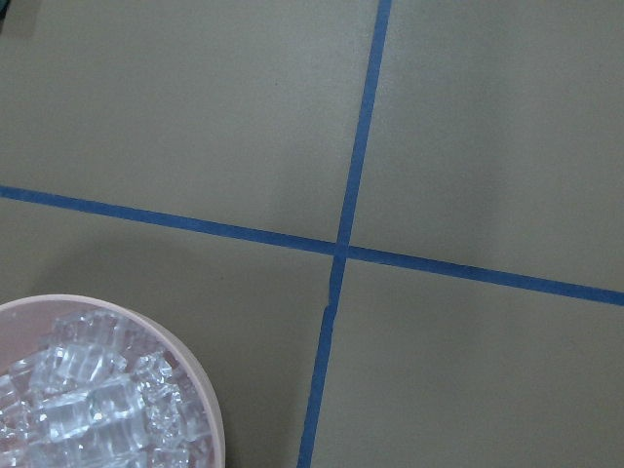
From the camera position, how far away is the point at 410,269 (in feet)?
1.155

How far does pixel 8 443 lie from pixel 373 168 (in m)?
0.332

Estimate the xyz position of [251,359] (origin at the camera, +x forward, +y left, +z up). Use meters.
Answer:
(0.352, 0.049, -0.099)

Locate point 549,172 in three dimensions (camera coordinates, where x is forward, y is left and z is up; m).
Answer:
(0.353, -0.185, 0.047)

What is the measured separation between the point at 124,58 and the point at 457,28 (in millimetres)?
281

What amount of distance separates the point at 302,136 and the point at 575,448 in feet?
1.031

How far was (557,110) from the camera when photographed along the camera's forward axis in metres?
0.358

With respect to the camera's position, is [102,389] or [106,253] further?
[106,253]

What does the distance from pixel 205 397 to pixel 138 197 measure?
0.188m

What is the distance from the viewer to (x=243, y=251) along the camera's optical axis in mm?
362

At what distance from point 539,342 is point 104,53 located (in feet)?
1.397

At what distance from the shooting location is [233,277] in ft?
1.181

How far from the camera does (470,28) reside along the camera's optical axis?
369 mm

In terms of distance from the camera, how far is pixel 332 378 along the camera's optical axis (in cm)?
34.7

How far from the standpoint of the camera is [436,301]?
34.8 centimetres

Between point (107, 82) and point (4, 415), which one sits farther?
point (107, 82)

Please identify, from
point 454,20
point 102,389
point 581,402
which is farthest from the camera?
point 454,20

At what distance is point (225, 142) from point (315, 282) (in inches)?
5.36

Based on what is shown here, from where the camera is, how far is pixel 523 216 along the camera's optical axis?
351mm

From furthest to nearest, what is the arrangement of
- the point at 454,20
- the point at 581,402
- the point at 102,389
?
the point at 454,20 → the point at 581,402 → the point at 102,389

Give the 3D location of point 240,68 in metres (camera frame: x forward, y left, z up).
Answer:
(0.378, 0.061, 0.137)

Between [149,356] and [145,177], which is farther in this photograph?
[145,177]

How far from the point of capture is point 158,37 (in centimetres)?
38.5
